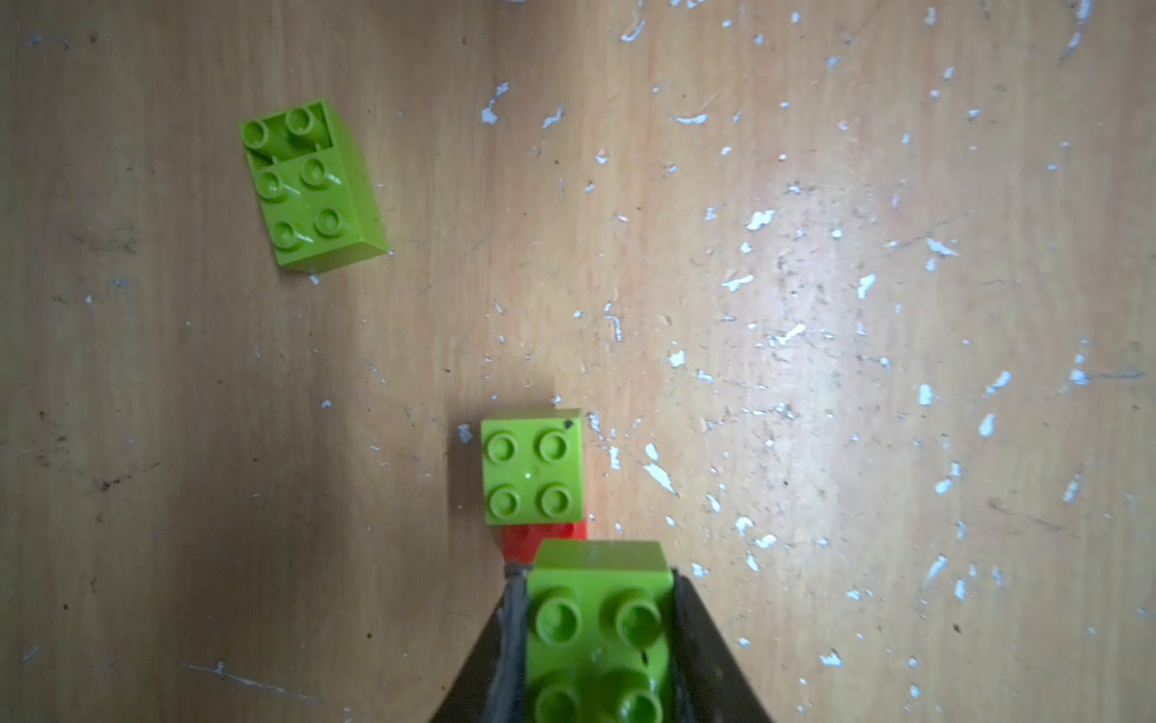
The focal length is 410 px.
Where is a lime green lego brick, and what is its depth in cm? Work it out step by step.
Position in the image: (599, 585)
Edge pixels: (530, 631), (672, 631)
Apparent size = 672 − 530 = 142 px
Actual size ≈ 2.8 cm
Distance from the camera = focal length × actual size ÷ apparent size = 410 × 2.8 ÷ 142 = 8.1 cm
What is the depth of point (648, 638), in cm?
7.8
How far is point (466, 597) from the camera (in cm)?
16.9
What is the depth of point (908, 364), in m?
0.17
